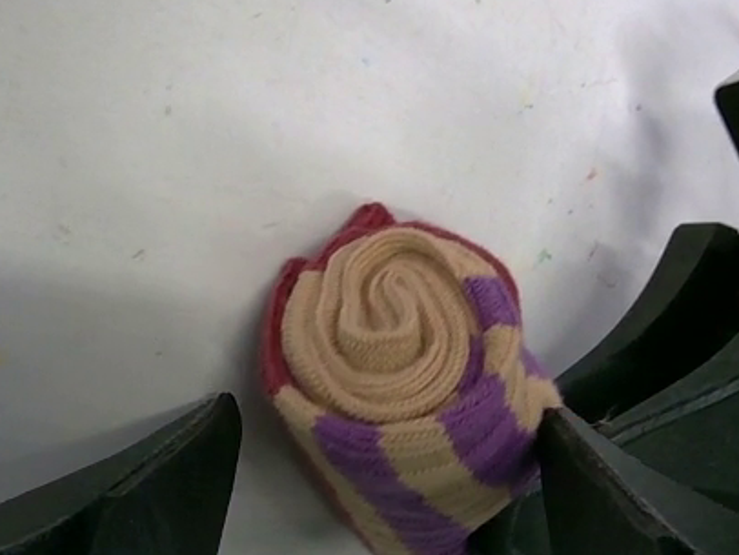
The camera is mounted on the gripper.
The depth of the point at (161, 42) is 141 mm.
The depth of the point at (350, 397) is 127 mm.
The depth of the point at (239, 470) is 158 mm.
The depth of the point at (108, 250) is 136 mm.
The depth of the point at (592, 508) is 102 mm.
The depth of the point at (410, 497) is 132 mm.
